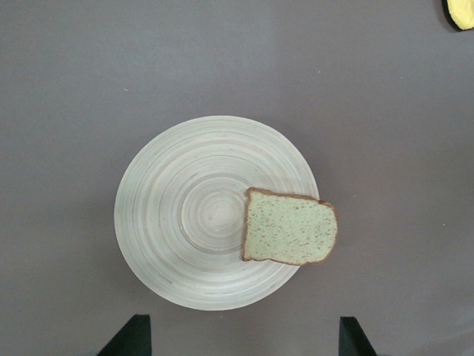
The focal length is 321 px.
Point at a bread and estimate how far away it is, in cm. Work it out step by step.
Position in the image: (290, 227)
Edges: (245, 223), (336, 233)
Apparent size = √((336 - 245)² + (233 - 223)²) = 92 px
Real size ≈ 13.9 cm
Depth = focal length × real size / apparent size = 321 × 13.9 / 92 = 48.5 cm
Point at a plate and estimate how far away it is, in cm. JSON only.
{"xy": [186, 215], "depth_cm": 48.3}
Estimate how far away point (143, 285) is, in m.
0.505
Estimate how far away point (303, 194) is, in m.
0.495
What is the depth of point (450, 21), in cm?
51.6
